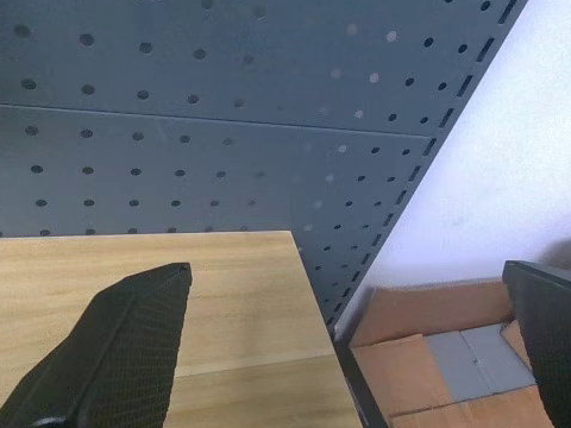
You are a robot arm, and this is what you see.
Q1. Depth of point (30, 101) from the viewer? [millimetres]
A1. Around 220 millimetres.

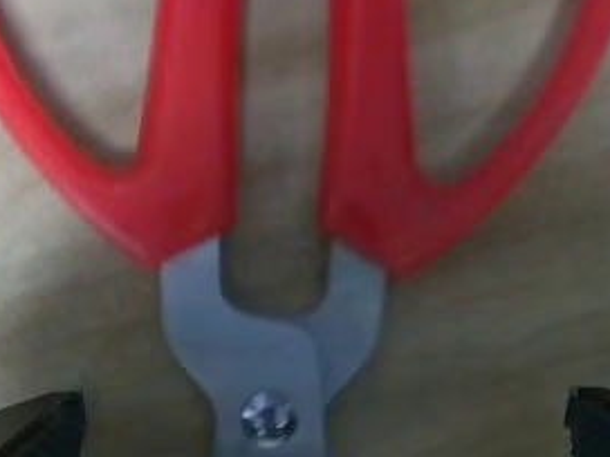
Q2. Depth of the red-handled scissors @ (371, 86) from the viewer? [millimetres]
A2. Around 104 millimetres.

